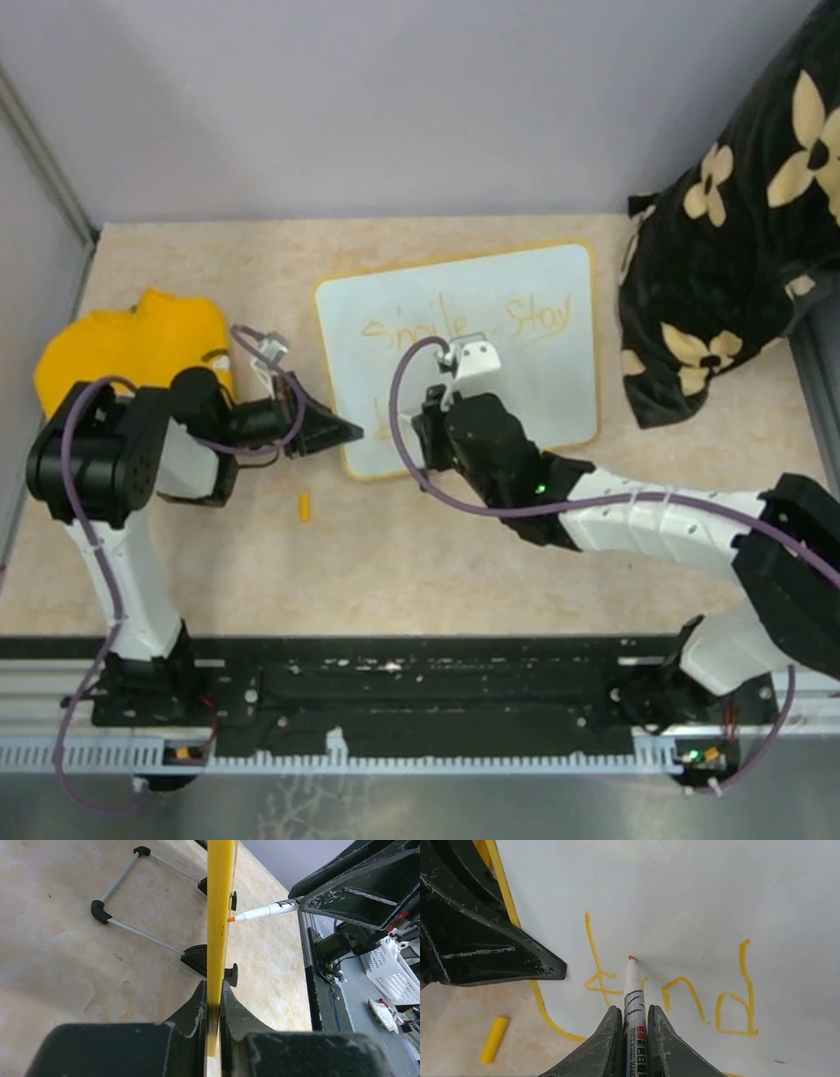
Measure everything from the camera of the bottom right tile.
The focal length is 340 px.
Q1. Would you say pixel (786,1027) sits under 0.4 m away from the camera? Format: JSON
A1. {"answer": true}

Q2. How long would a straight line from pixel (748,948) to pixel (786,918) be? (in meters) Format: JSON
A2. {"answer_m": 0.024}

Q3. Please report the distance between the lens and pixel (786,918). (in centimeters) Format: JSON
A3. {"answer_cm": 15.3}

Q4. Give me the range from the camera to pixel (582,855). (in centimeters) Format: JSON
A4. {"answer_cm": 17.8}

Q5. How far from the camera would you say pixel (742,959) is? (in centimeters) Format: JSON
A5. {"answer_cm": 17.4}

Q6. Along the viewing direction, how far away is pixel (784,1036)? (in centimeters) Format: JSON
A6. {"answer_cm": 19.0}

